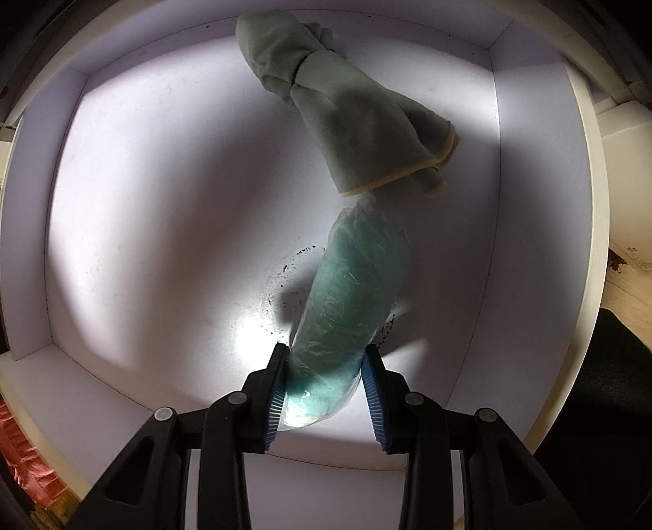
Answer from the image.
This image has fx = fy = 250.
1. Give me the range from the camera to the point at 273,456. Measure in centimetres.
16.6 cm
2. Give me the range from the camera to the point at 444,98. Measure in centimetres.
11.2 cm
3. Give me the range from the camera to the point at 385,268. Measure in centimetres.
10.2 cm
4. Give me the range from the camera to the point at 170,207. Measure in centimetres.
13.6 cm
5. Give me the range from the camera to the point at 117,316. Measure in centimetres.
15.4 cm
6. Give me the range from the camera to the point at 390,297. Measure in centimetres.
10.6 cm
